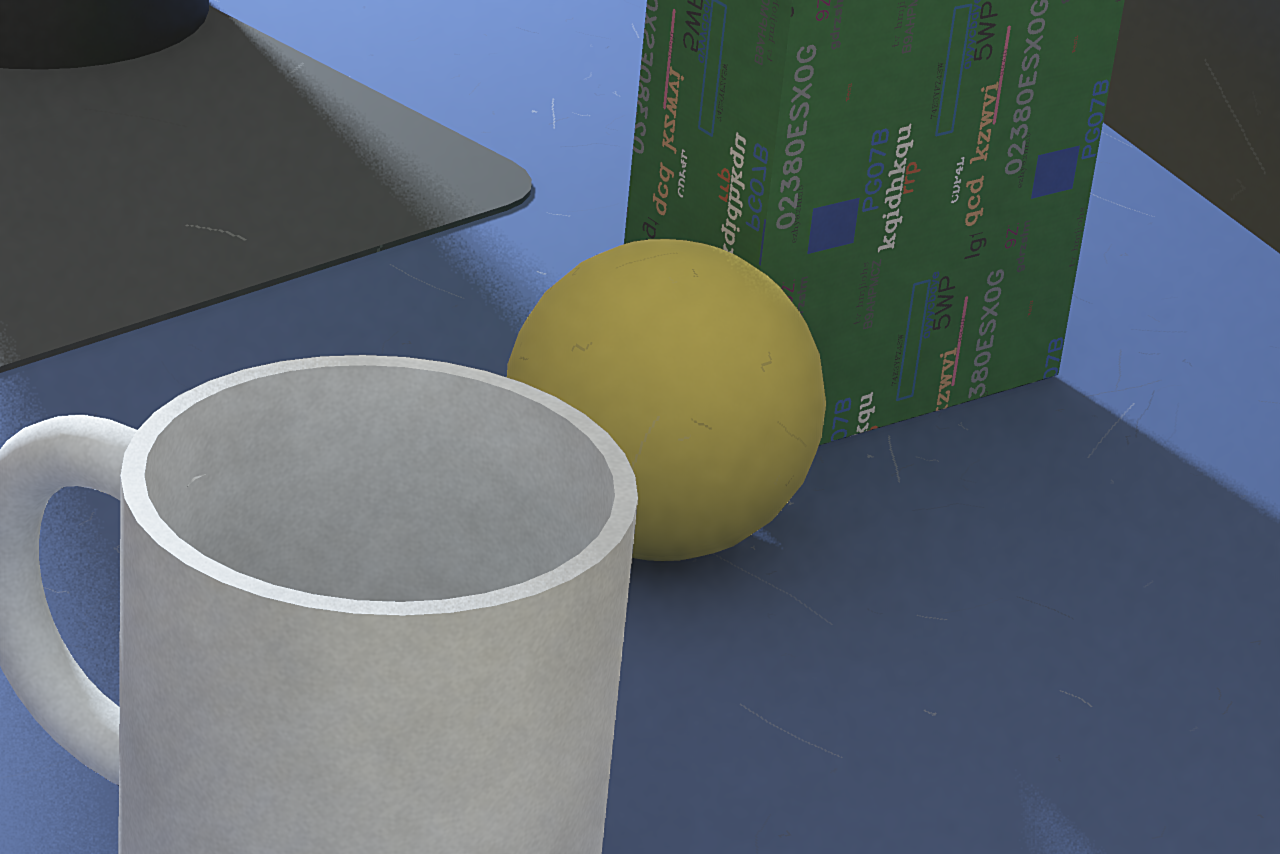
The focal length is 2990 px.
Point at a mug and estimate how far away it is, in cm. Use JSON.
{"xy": [335, 680], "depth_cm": 36.5}
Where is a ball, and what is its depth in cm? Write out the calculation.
Position in the image: (684, 385)
Edges: (593, 257), (773, 518)
Apparent size = sqrt((773 - 593)^2 + (518 - 257)^2) = 317 px
Physical size: about 5.5 cm
Distance from the camera = focal length * physical size / apparent size = 2990 * 5.5 / 317 = 51.9 cm
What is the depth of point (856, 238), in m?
0.557
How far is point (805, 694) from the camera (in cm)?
50.2
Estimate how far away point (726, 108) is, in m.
0.543
